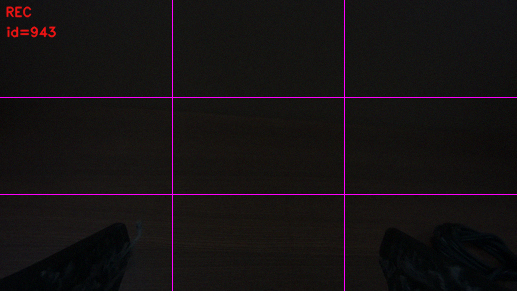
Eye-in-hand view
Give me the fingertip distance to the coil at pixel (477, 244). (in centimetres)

37.8

